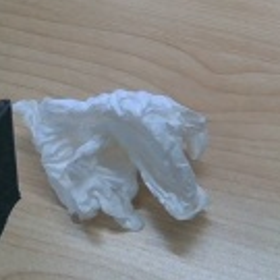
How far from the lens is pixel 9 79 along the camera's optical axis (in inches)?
8.63

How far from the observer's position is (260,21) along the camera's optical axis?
0.755 ft

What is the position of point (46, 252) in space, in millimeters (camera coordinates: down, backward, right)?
(41, -170, -34)

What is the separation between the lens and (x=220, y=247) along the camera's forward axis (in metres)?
0.166

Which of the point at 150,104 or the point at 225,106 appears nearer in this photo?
the point at 150,104

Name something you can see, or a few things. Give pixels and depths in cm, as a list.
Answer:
- crumpled white tissue (121, 150): 16.5 cm

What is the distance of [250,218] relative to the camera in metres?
0.172

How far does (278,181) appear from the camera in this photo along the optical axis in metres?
0.179

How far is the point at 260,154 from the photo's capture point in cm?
18.7

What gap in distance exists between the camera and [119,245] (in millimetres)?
169

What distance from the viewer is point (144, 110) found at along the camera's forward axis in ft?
0.490

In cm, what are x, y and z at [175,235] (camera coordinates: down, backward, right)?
(3.5, -17.0, 1.3)

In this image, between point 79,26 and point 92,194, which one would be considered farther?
point 79,26

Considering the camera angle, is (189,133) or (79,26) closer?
(189,133)

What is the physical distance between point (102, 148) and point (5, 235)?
5.1cm

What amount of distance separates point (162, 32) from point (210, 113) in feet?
0.187

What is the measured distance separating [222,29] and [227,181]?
0.087 m

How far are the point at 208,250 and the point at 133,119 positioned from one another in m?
0.056
